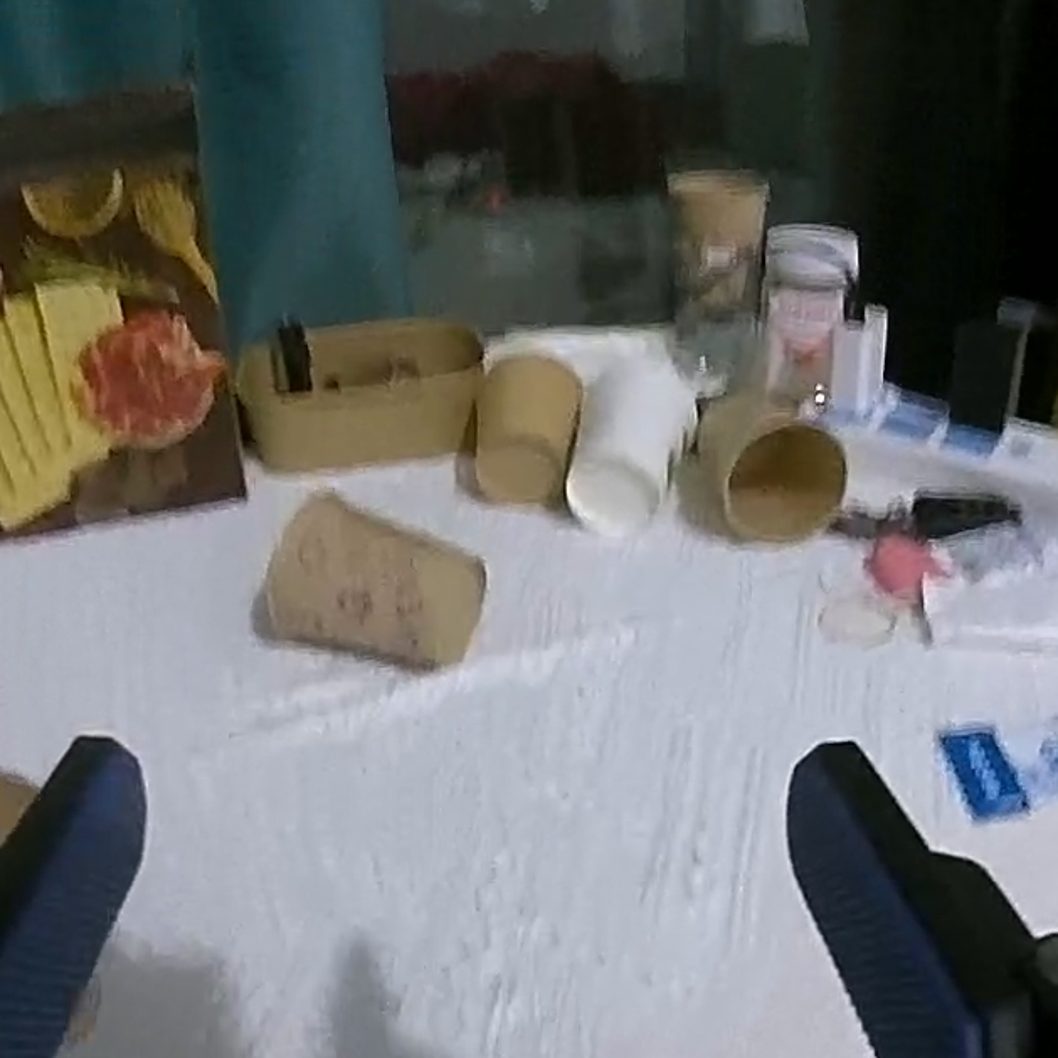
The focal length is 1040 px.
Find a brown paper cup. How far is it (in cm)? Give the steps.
Location: (355, 581)
Opposite edges: (274, 553), (472, 632)
Apparent span = √((472 - 274)² + (632 - 553)²) = 213 px
Actual span ≈ 9.8 cm
Depth = focal length · actual span / apparent span = 1040 · 9.8 / 213 = 47.8 cm
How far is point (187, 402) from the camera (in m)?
0.61
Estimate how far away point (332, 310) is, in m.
0.73
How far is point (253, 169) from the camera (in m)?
0.66
